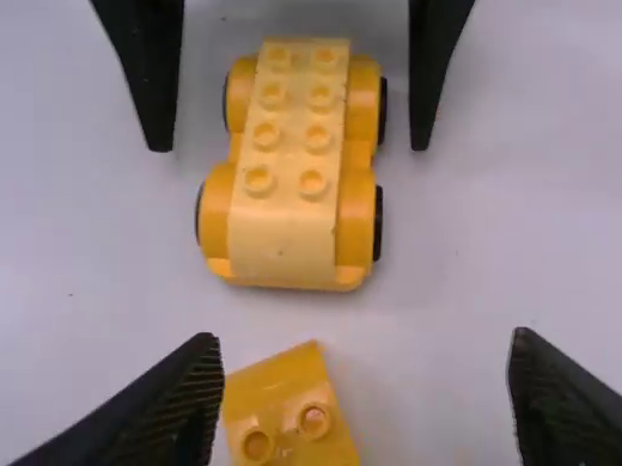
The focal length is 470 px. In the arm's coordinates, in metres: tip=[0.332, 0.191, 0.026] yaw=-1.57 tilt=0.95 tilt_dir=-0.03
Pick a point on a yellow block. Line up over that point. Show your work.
Yellow block: pixel (284, 410)
Spot straight below the gripper: (357, 387)
Error right in the picture ≈ -0.020 m
Error up in the picture ≈ -0.008 m
Picture right, in the arm's axes = (cos(yaw), sin(yaw)) = (cos(-1.57), sin(-1.57)) = (0.001, -1.000)
Picture up, in the arm's axes = (-sin(yaw), cos(yaw)) = (1.000, 0.001)
Move = error right × picture right + error up × picture up = -0.020 × (0.001, -1.000) + (-0.008) × (1.000, 0.001) = (-0.008, 0.020) m
Target = tip + move = (0.332, 0.191) + (-0.008, 0.020) = (0.324, 0.211) m
Distance to move = √((-0.008)² + 0.020²) = 0.022 m
Already lined up (within 0.02 m)? 0.022 ≥ 0.02, so no
